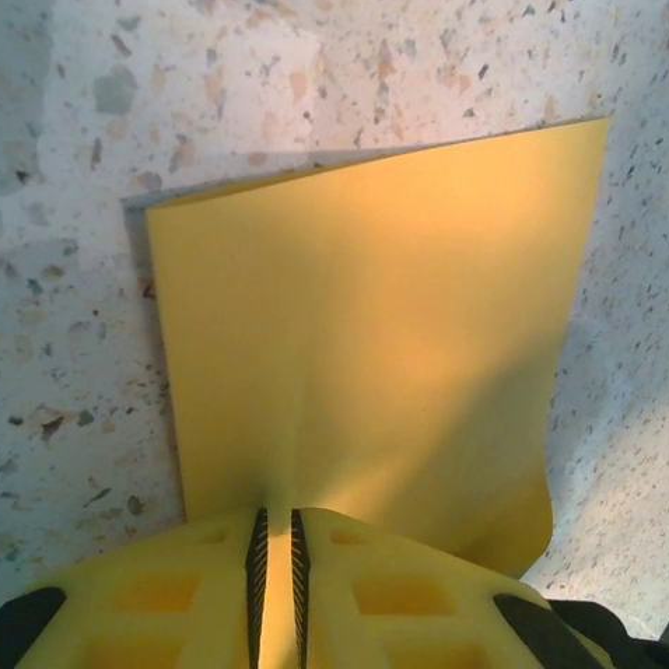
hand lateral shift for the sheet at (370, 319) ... Right 1.5 cm
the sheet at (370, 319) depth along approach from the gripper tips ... 1.4 cm
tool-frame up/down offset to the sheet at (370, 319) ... Up 3.4 cm
